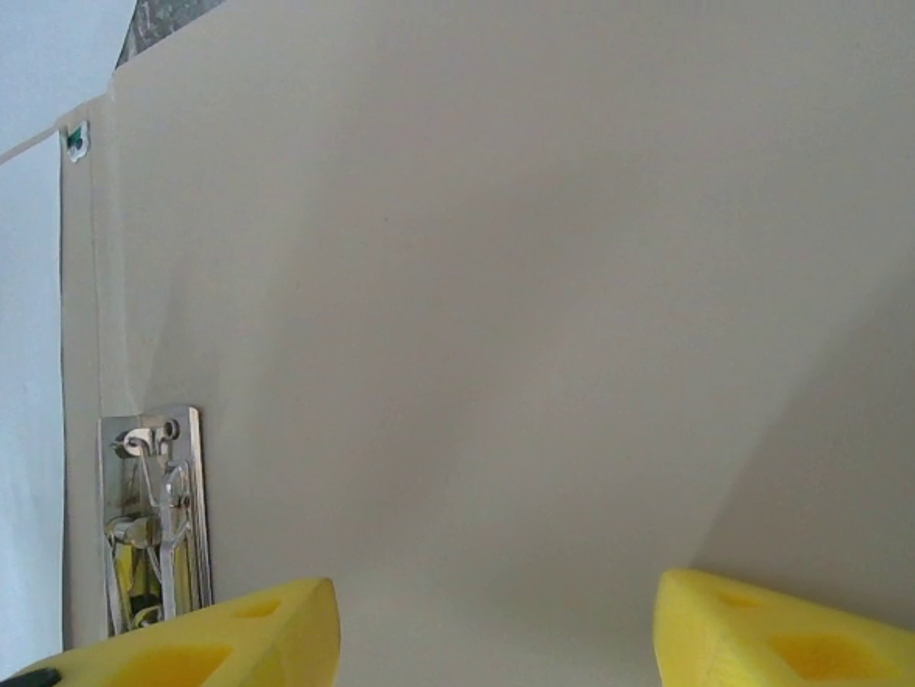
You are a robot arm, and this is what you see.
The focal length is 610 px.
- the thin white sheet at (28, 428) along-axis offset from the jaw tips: 12 centimetres.
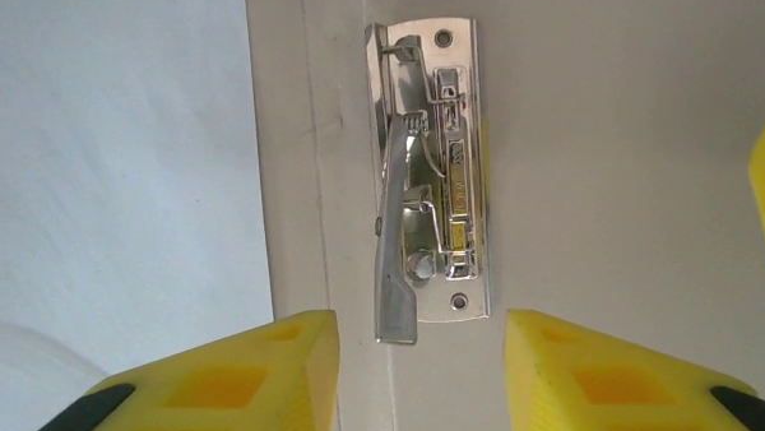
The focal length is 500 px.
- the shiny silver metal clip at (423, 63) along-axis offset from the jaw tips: 9 centimetres.
